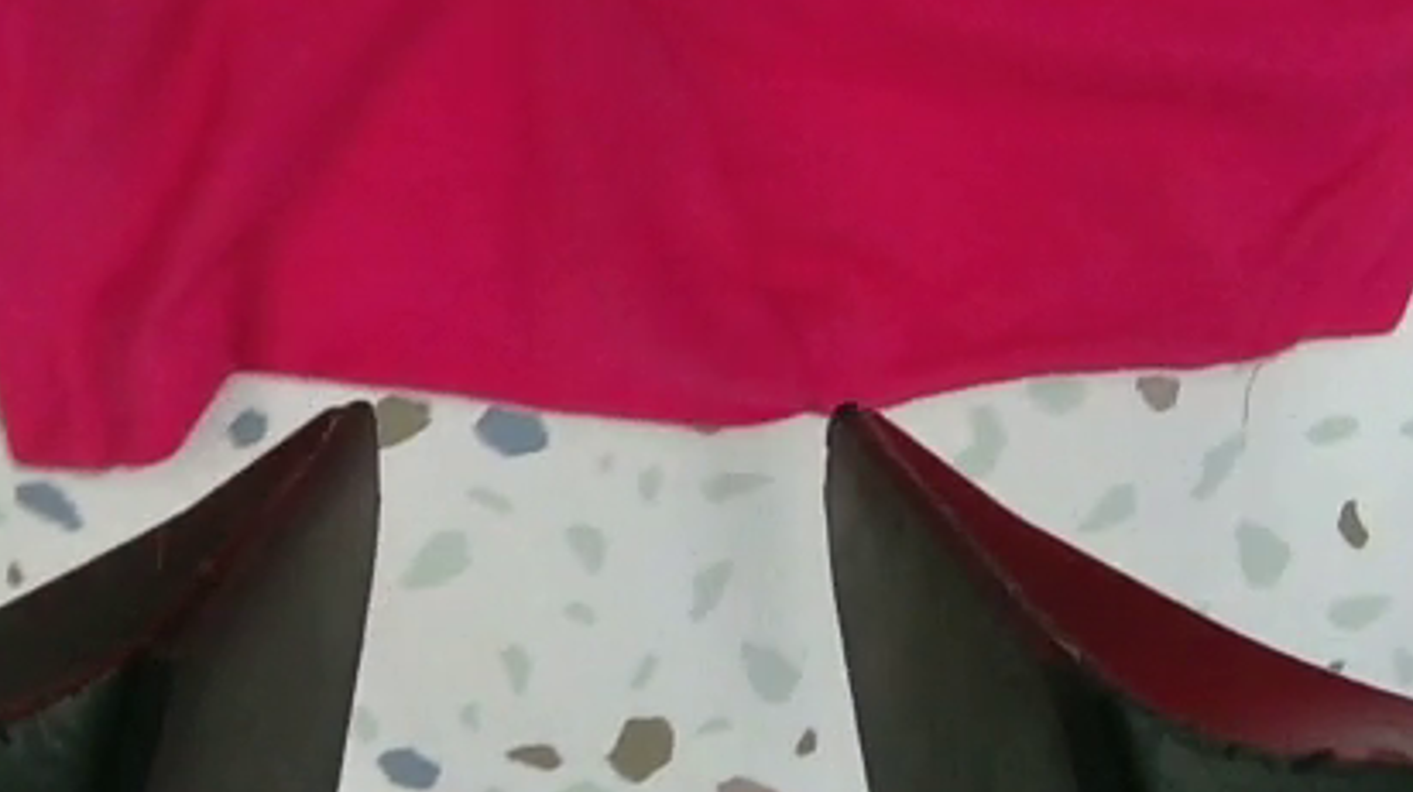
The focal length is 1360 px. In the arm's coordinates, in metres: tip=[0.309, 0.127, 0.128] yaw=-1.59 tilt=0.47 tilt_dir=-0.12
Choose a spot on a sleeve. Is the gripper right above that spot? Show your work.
Sleeve: pixel (176, 118)
Going straight down, the gripper lands at: (571, 116)
Error right in the picture ≈ -0.075 m
Error up in the picture ≈ 0.002 m
Picture right, in the arm's axes = (cos(yaw), sin(yaw)) = (cos(-1.59), sin(-1.59)) = (-0.019, -1.000)
Picture up, in the arm's axes = (-sin(yaw), cos(yaw)) = (1.000, -0.019)
Move = error right · picture right + error up · picture up = -0.075 · (-0.019, -1.000) + 0.002 · (1.000, -0.019) = (0.003, 0.075) m
Goal = tip + move = (0.309, 0.127) + (0.003, 0.075) = (0.312, 0.202) m
Length of the move = √(0.003² + 0.075²) = 0.075 m
Lined up (within 0.02 m)? 0.075 ≥ 0.02, so no
